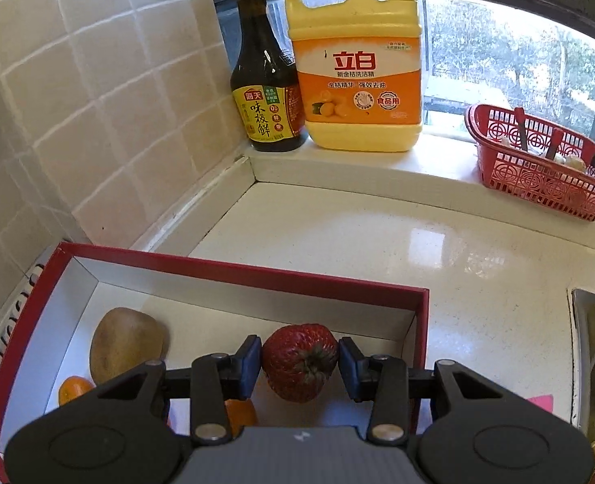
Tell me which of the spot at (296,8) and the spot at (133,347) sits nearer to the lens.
the spot at (133,347)
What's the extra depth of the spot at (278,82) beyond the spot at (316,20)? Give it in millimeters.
around 71mm
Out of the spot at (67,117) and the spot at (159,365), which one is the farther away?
the spot at (67,117)
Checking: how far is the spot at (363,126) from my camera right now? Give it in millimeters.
around 290mm
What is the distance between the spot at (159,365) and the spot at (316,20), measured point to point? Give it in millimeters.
around 287mm
